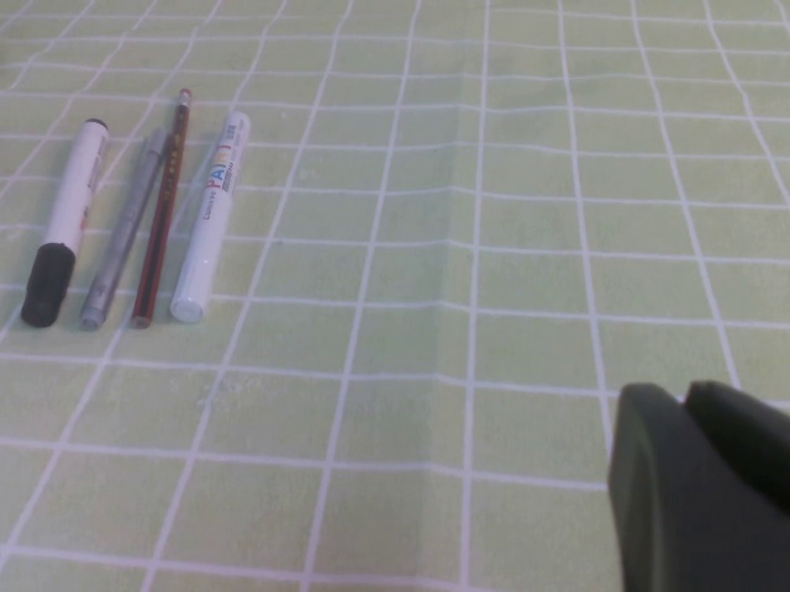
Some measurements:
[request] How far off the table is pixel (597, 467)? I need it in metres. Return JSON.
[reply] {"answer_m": 0.00}
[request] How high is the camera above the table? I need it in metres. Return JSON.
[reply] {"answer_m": 0.22}
